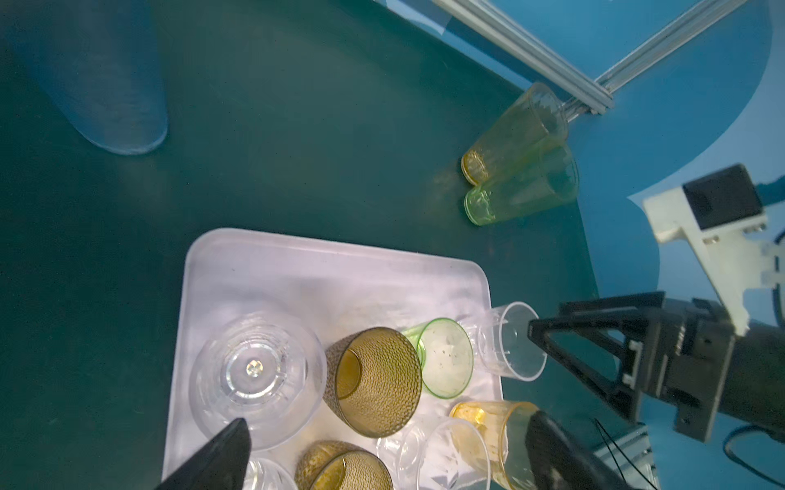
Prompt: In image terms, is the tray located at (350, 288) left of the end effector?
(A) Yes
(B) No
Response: A

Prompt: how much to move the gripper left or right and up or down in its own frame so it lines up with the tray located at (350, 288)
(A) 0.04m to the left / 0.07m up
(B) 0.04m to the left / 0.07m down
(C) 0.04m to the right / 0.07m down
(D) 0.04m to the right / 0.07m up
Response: B

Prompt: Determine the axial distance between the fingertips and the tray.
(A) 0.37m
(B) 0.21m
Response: B

